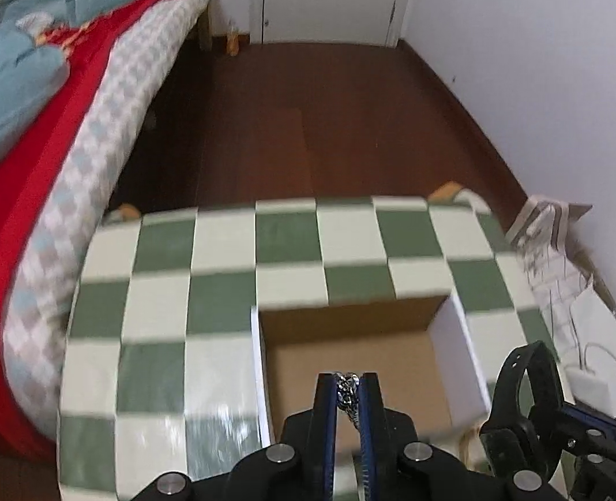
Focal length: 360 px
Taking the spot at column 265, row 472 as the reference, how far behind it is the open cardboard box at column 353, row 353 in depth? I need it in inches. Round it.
approx. 11 inches
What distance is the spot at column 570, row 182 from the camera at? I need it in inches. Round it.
approx. 33 inches
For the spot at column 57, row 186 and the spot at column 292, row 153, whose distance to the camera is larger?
the spot at column 292, row 153
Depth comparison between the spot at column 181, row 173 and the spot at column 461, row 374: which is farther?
the spot at column 181, row 173
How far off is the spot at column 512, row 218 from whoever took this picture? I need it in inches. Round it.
approx. 44 inches
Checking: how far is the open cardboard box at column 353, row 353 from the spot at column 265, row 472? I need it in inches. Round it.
approx. 11 inches
